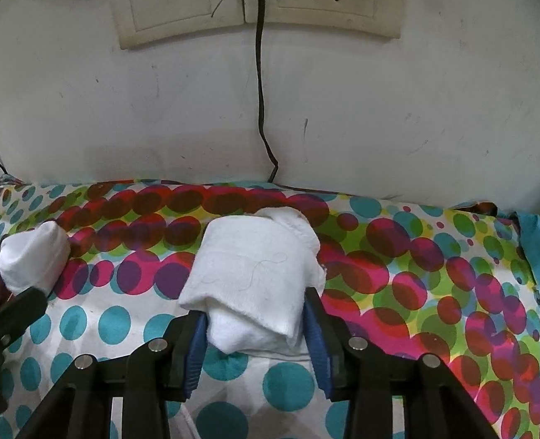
Let me know the depth of the spot at pixel (243, 293). (Unit: millimetres) Answer in JSON.
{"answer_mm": 91}
Tell me the depth offset from the spot at pixel (177, 359) to the spot at pixel (468, 296). (Unit: millimetres) Answer in JSON.
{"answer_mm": 55}
Find the distance between the dotted tablecloth at (289, 381) and the camera. (Unit: millimetres) Answer in JSON.
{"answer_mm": 101}
What's the depth to the spot at pixel (189, 120)? (Unit: millimetres) Answer in JSON.
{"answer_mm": 163}
is the spot at pixel (397, 245) nearer to camera compared to the spot at pixel (387, 55)
Answer in JSON.
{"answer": false}
I want to know how far the spot at pixel (356, 278) is from the camera. (Unit: millimetres) Answer in JSON.
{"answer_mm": 137}
Please determine how far apart the dotted tablecloth at (289, 381) and the spot at pixel (387, 55) are. (Unit: millimetres) Answer in JSON.
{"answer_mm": 178}
